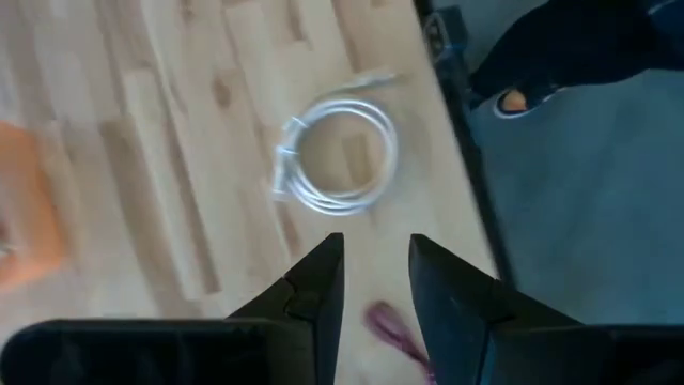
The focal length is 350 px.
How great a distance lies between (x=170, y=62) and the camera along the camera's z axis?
41.0 cm

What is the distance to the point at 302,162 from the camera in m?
0.41

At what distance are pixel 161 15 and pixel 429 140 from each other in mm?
354

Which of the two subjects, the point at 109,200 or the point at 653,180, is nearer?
the point at 109,200

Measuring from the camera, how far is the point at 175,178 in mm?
407

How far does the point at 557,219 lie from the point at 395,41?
1.03 meters

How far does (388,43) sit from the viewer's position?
0.42 meters

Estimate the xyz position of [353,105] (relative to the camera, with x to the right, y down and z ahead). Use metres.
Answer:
(0.010, -0.103, 0.395)

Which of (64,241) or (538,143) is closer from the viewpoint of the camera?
(64,241)

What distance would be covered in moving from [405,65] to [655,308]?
135.9 centimetres

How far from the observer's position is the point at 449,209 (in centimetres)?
41.6

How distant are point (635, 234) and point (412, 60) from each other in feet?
4.01

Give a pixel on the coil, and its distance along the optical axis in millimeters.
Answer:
(291,162), 392 millimeters

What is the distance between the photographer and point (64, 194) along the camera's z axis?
0.40 meters

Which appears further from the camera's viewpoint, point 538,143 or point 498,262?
point 538,143

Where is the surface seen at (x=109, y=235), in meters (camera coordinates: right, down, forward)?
(-0.276, 0.047, 0.403)

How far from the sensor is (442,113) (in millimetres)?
418

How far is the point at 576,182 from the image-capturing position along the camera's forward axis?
116.3cm
